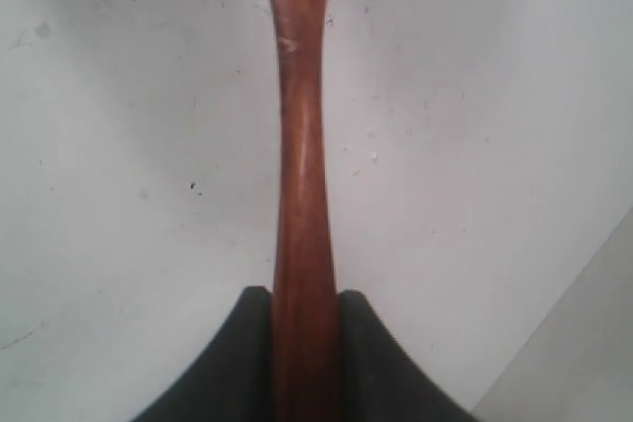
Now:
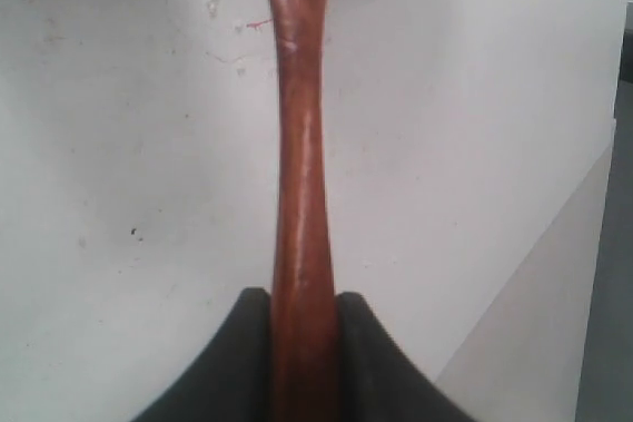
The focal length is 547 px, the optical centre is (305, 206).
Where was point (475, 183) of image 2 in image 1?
[549, 146]
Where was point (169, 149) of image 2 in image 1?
[222, 105]
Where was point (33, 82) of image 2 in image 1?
[91, 38]
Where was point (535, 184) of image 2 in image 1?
[619, 148]
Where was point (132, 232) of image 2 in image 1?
[192, 186]
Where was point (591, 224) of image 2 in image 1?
out of view
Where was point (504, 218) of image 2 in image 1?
[584, 185]
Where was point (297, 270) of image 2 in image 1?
moved
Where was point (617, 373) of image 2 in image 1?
out of view
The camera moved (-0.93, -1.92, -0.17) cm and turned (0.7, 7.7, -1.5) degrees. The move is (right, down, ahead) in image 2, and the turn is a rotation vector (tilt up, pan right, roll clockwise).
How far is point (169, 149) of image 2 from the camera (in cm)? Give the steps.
Match in image 1: (222, 105)
Lens distortion: small
With the camera's turn undone = (222, 105) rotated by (-0.7, -7.7, 1.5) degrees = (148, 106)
Parallax in y = 106 - 149 = -43 px
Pixels from centre = 106 - 206 = -100 px
Depth = (focal length · move down - pixels from centre · move ahead) / parallax = (547 · (-1.92) - (-100) · (-0.17)) / (-43) = (-1050.24 - 17) / (-43) = -1067.24 / (-43) = 24.8 cm
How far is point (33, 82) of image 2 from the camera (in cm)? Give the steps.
Match in image 1: (91, 38)
Lens distortion: small
With the camera's turn undone = (91, 38) rotated by (-0.7, -7.7, 1.5) degrees = (7, 28)
Parallax in y = 28 - 82 = -54 px
Pixels from centre = 28 - 206 = -178 px
Depth = (focal length · move down - pixels from centre · move ahead) / parallax = (547 · (-1.92) - (-178) · (-0.17)) / (-54) = (-1050.24 - 30.26) / (-54) = -1080.5 / (-54) = 20.0 cm
